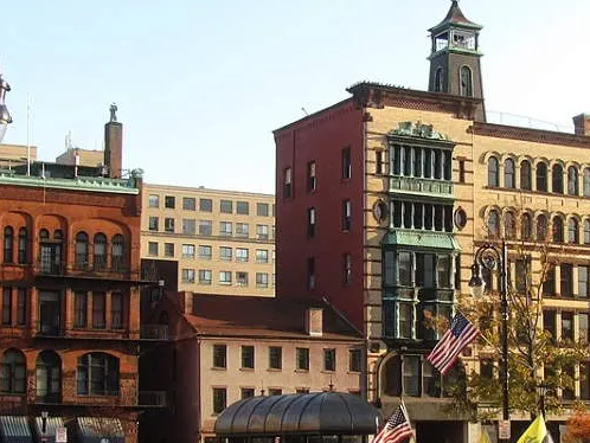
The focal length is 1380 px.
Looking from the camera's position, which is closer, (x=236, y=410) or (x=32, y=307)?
(x=236, y=410)

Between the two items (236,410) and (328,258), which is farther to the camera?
(328,258)

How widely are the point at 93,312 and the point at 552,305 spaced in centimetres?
2621

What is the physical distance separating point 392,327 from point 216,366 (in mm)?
9941

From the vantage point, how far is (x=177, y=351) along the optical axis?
7826cm

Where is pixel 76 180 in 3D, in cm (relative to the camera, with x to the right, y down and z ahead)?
(-1233, -228, 7919)

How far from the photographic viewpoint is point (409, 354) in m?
76.4

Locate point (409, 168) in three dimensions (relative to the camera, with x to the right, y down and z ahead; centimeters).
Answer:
(632, -290, 7636)

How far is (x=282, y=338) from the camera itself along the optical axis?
2940 inches

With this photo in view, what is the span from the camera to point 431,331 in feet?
249

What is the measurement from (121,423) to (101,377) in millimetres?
2949

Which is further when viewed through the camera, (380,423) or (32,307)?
(32,307)

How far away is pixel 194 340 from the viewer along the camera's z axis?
7517 centimetres

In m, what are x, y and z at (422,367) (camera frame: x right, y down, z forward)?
(7.09, 8.16, 76.63)

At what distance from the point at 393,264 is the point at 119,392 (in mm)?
16945

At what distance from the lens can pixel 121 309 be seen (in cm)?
7910

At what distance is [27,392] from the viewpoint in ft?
249

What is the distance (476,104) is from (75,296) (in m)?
25.1

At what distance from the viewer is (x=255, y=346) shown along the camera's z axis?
75421mm

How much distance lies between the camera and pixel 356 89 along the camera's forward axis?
75.5m

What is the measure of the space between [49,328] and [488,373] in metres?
24.5
